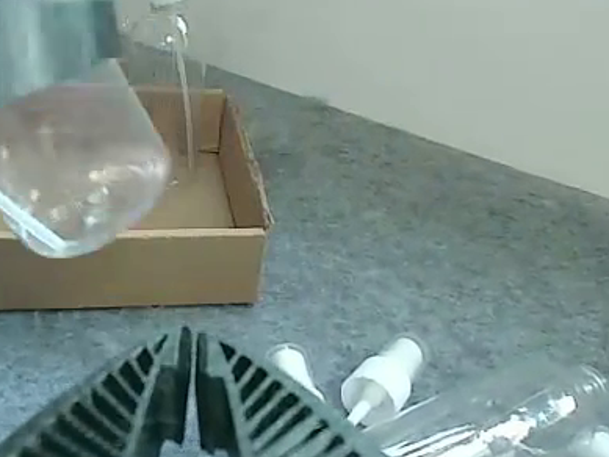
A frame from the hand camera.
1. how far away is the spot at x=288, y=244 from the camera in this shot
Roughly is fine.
That's 37 cm.
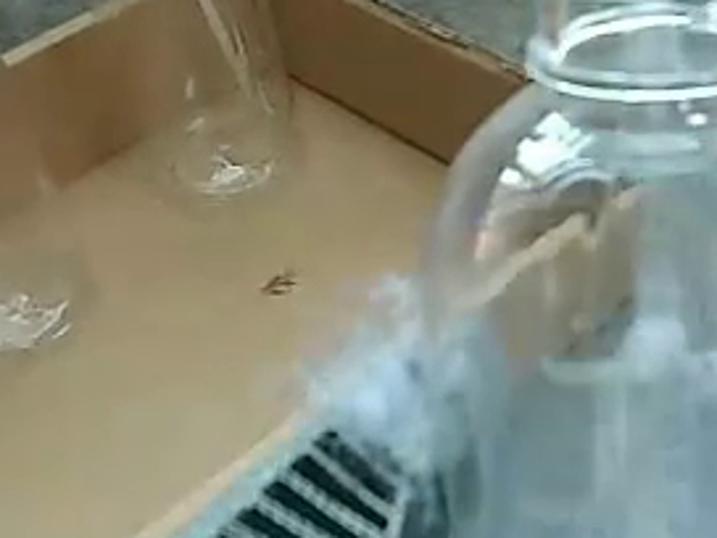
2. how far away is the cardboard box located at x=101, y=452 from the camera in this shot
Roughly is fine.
That's 27 cm.
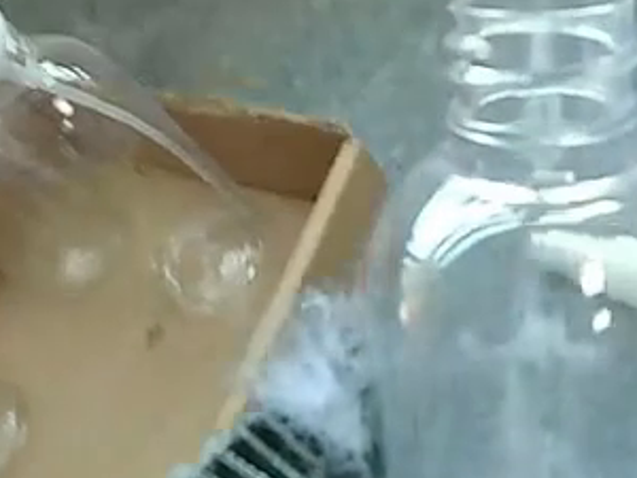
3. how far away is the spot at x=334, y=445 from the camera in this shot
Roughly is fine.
That's 11 cm.
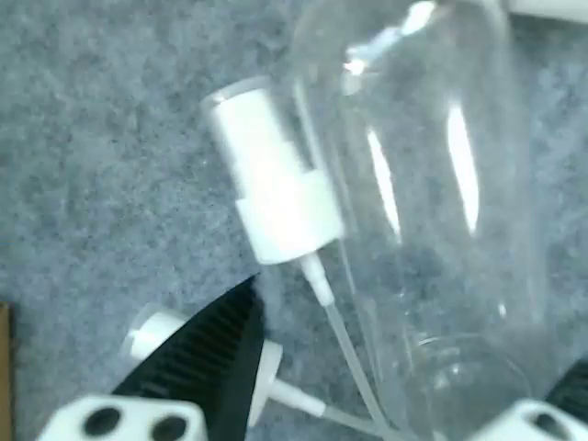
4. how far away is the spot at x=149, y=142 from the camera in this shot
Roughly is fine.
That's 12 cm.
